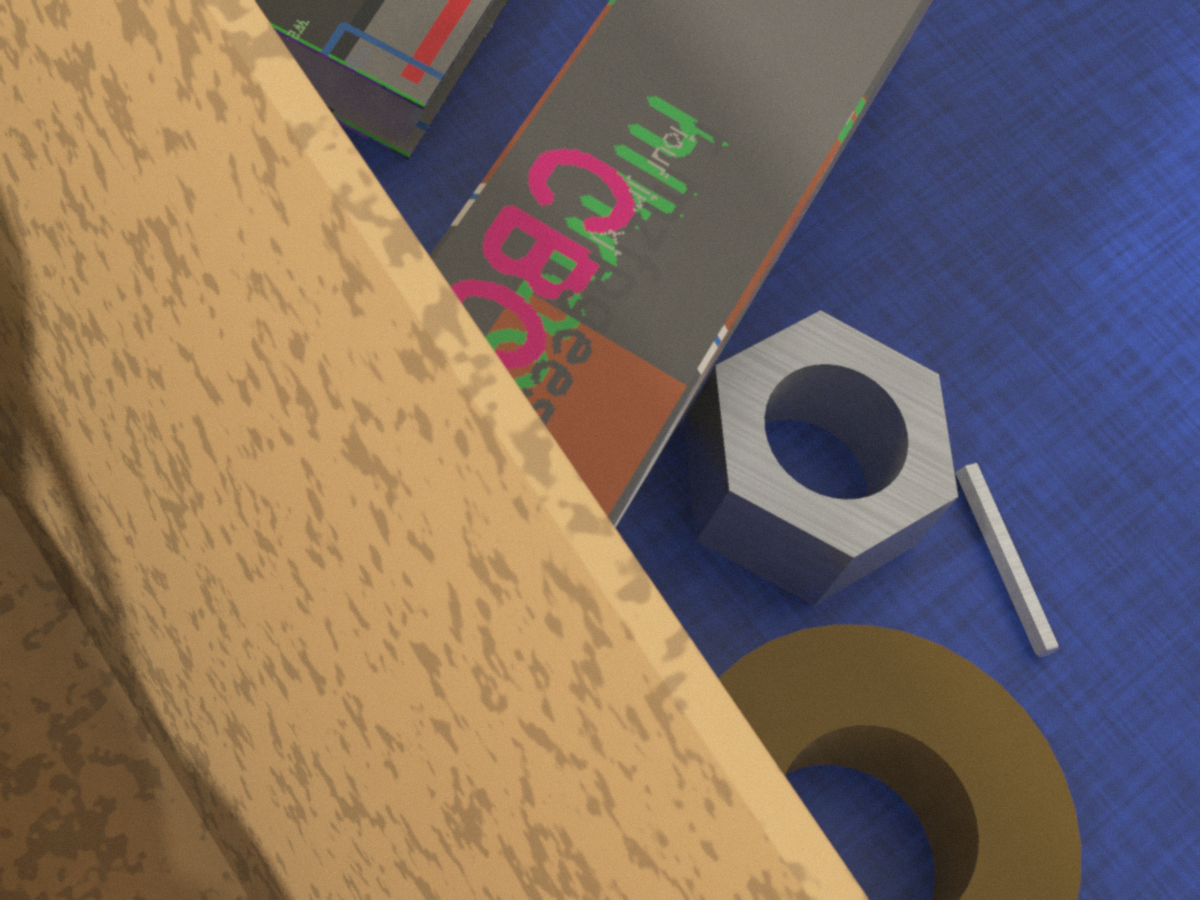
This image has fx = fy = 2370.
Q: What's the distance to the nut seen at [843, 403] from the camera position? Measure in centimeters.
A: 39.7
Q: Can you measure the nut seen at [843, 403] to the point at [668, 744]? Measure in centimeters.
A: 20.7
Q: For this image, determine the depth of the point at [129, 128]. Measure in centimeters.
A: 24.1
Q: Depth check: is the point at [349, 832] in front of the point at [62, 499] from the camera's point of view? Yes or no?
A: Yes
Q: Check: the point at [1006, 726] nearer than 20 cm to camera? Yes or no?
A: No
